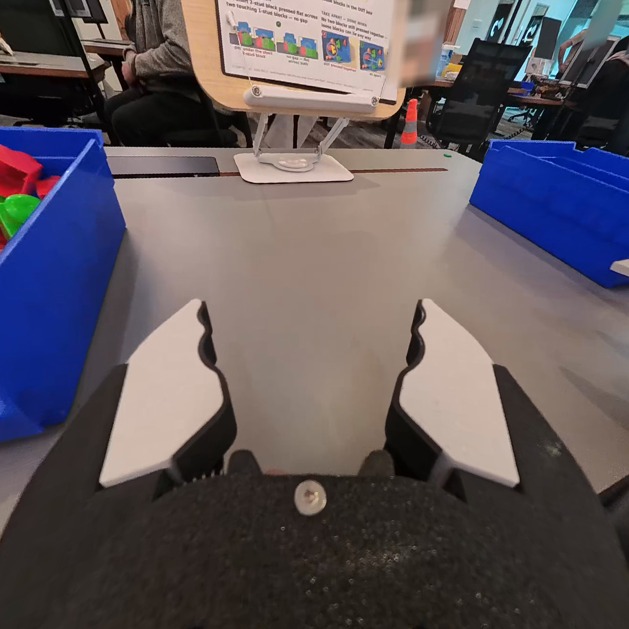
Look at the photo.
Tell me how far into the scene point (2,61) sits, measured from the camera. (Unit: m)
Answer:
The depth is 1.479 m.
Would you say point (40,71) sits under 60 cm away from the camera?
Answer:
Nope.
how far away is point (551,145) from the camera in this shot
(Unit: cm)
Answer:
48.4 cm, roughly.
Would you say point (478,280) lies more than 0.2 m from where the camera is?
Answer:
Yep.
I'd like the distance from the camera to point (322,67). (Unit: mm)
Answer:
Close to 400 mm.
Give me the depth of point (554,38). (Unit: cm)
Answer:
Close to 275.3 cm.
